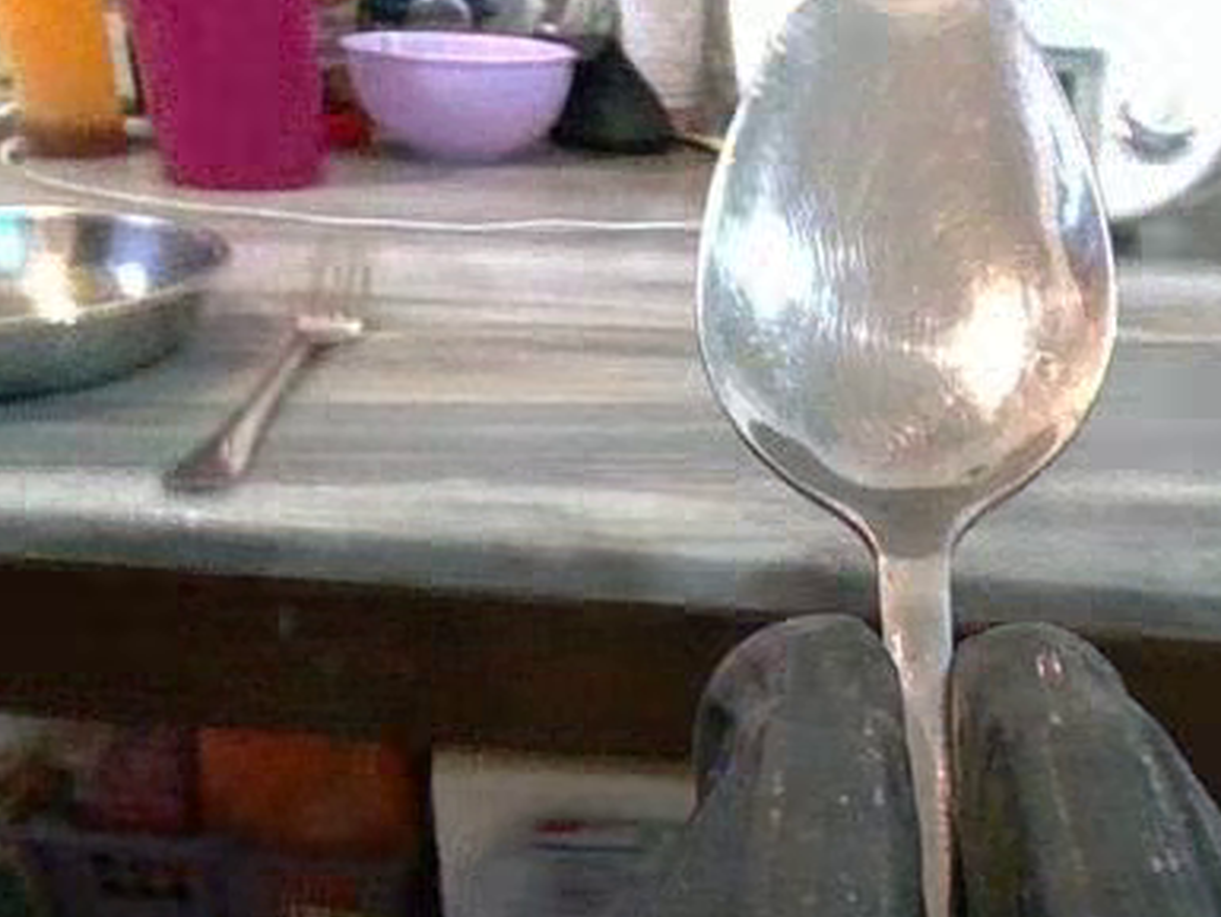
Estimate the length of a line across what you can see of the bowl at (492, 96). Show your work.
Physical size ≈ 12.0 cm
Edges: (359, 96), (566, 96)
Apparent size = 566 - 359 = 207 px
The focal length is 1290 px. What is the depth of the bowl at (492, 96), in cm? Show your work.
Depth = focal length × physical size / apparent size = 1290 × 12.0 / 207 = 74.8 cm
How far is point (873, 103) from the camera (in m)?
0.128
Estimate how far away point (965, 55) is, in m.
0.130
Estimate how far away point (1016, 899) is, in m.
0.069
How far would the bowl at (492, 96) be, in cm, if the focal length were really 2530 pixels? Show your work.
Depth = focal length × physical size / apparent size = 2530 × 12.0 / 207 = 146.7 cm
